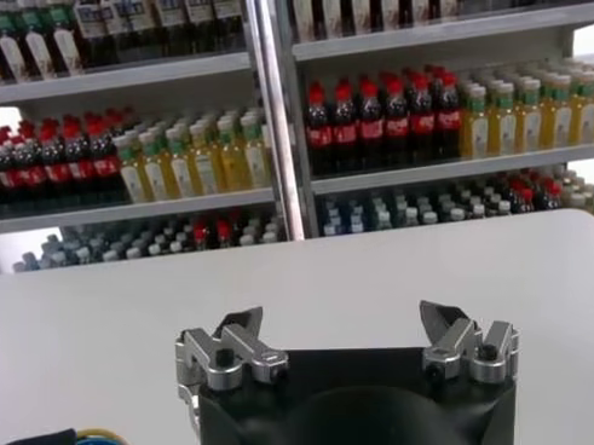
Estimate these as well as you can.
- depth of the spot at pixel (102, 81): 1.100m
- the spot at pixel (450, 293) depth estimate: 0.440m
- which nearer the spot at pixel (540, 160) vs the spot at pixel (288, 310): the spot at pixel (288, 310)
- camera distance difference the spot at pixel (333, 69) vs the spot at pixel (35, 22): 0.236m
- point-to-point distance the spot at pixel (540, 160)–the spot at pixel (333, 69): 0.703m
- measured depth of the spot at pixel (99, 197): 1.225m
